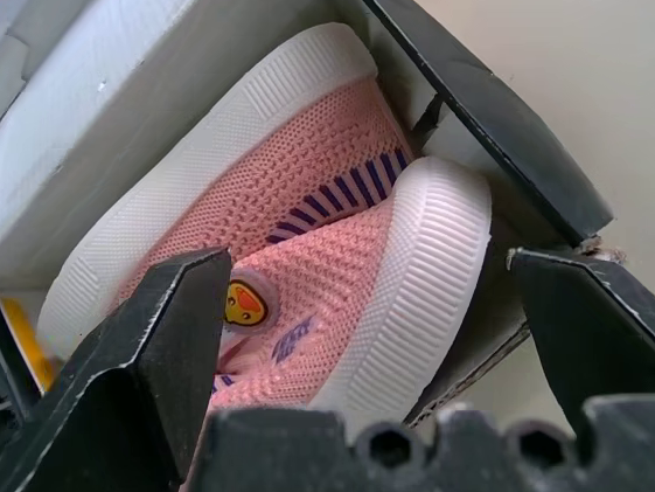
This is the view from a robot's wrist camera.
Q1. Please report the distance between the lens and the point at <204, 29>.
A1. 5.8 in

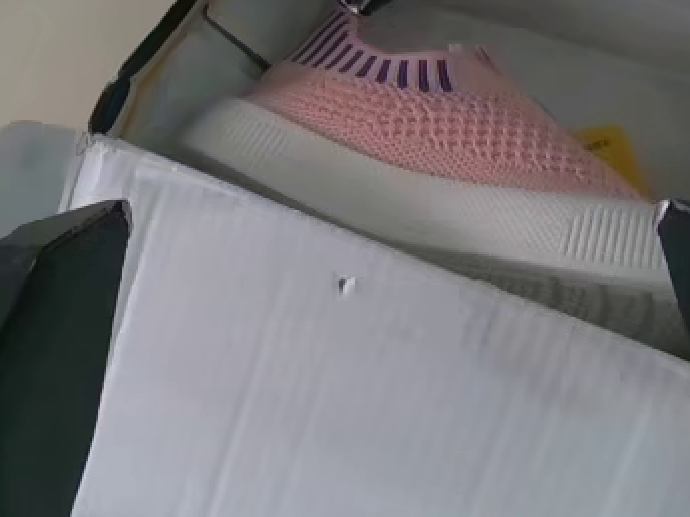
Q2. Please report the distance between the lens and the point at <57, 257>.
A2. 3.1 in

